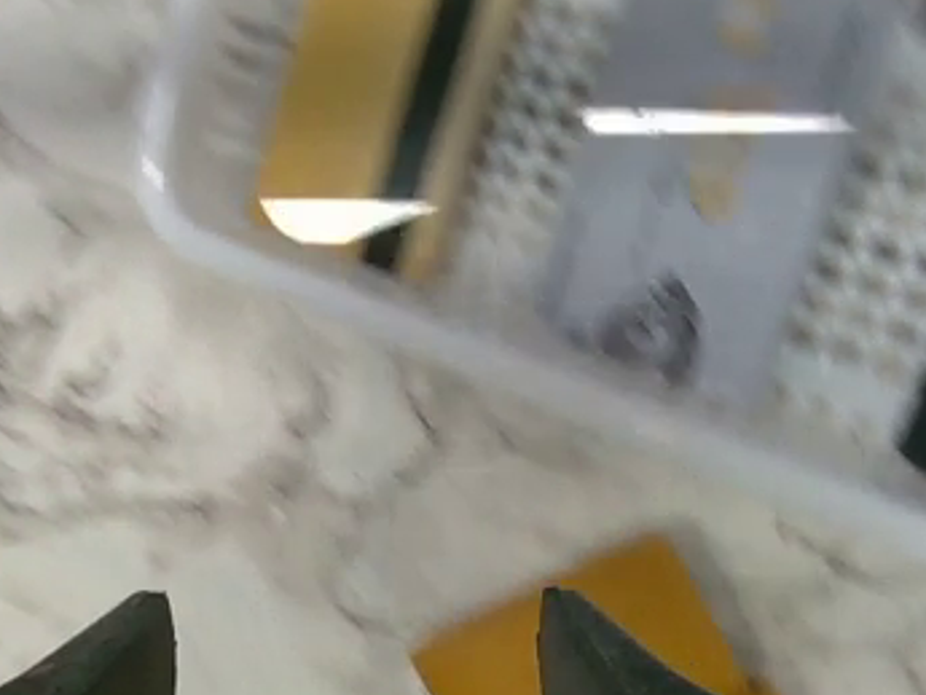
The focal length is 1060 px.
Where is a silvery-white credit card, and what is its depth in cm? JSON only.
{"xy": [739, 81], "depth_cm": 21.6}
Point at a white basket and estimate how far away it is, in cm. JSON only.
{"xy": [921, 148], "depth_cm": 21.9}
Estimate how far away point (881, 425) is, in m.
0.230
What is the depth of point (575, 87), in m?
0.250
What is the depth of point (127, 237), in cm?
32.2
